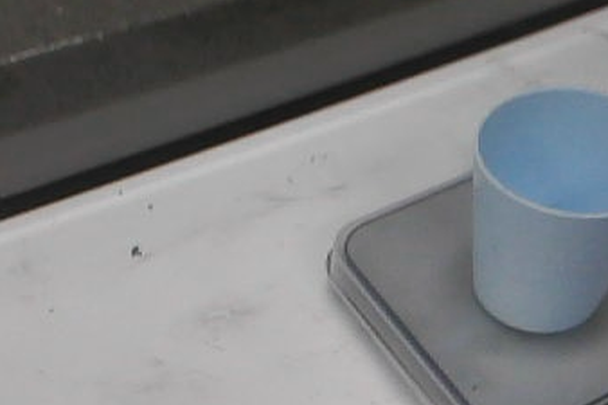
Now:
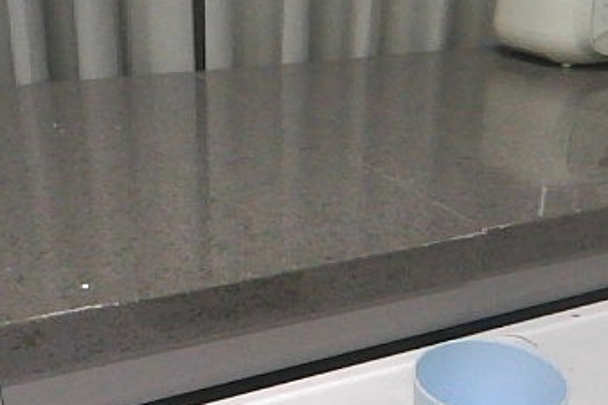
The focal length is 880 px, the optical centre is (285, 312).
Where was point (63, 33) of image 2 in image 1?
out of view
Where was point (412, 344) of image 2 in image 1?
[473, 47]
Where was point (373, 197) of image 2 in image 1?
out of view
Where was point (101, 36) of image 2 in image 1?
out of view
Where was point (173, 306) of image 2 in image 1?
[171, 33]
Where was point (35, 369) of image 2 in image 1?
[13, 124]
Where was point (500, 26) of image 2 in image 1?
out of view
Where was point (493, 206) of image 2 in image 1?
out of view
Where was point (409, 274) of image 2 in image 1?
out of view
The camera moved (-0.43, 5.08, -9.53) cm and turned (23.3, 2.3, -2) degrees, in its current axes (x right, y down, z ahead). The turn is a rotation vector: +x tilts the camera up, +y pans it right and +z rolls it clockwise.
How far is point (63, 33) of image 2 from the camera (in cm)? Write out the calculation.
Same point in image 1: out of view, so can't triangulate
Estimated depth ≈ 112.6 cm
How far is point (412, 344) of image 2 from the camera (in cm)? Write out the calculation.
Same point in image 1: (473, 47)
Lens distortion: small
Without the rotation = (473, 47) rotated by (-23.3, -2.3, 2) degrees = (433, 419)
Parallax in y = 419 - 344 = 75 px
Pixels from centre = 419 - 312 = 107 px
Depth = (focal length * move down - pixels from centre * move ahead) / parallax = (880 * 5.08 - 107 * (-9.53)) / 75 = (4470.4 - (-1019.71)) / 75 = 5490.11 / 75 = 73.2 cm
